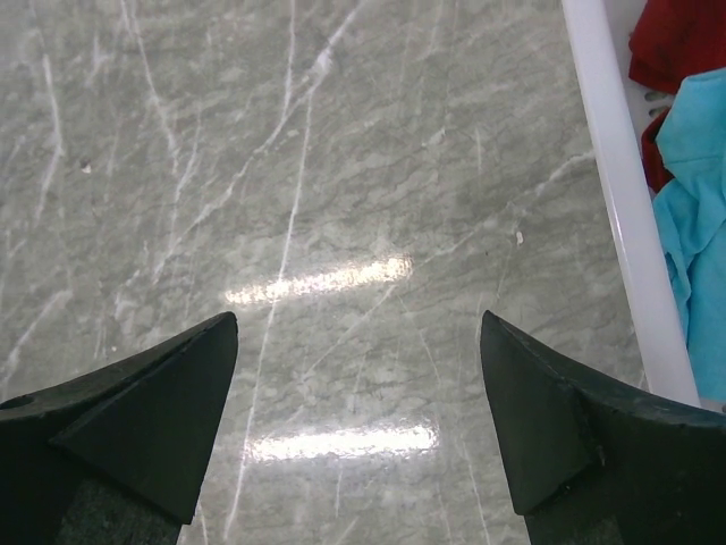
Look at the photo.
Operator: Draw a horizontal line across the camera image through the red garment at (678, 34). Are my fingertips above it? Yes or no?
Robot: no
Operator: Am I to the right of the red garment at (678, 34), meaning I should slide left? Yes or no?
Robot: no
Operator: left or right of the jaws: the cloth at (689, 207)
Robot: right
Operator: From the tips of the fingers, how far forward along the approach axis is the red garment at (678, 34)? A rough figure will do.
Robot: 0.16 m
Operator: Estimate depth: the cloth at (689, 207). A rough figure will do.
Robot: 0.21 m
